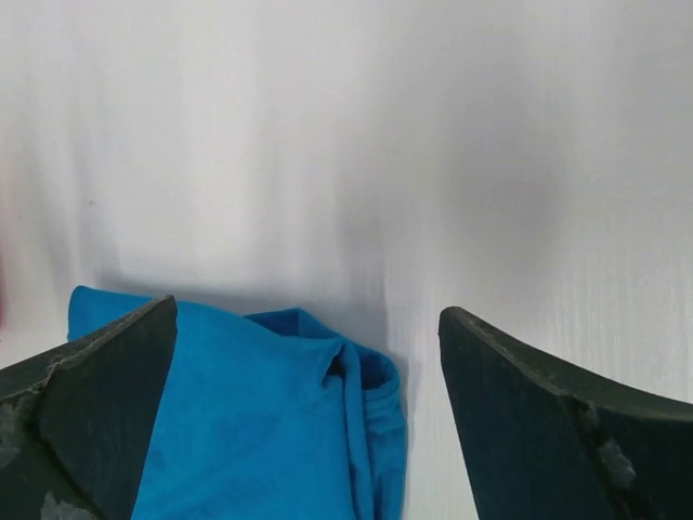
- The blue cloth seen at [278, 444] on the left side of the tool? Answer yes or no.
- Yes
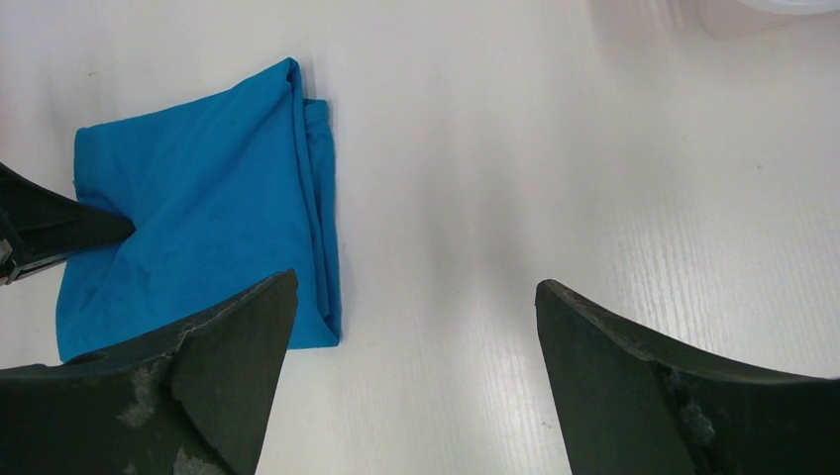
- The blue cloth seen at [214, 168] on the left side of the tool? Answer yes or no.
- Yes
